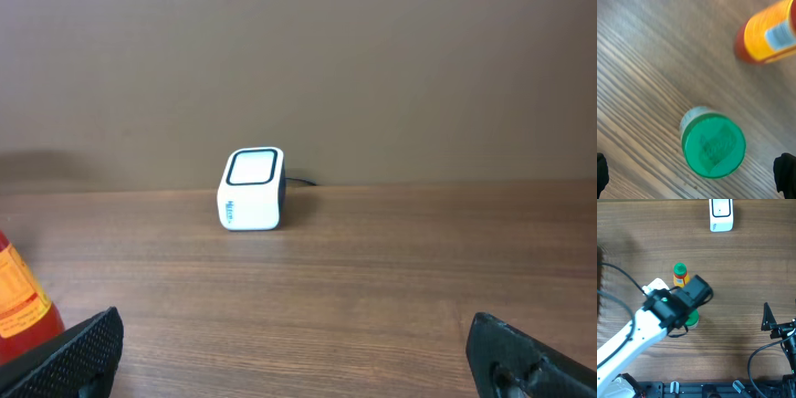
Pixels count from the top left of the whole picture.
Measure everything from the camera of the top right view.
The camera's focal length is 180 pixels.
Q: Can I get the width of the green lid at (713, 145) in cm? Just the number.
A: 6.3
